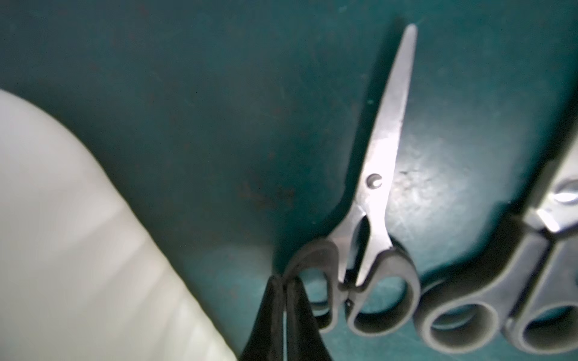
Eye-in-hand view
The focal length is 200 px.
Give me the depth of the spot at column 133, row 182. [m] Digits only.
0.086
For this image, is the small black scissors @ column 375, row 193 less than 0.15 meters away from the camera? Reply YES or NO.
YES
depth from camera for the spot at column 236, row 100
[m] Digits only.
0.067
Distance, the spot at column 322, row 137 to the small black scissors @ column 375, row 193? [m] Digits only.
0.026
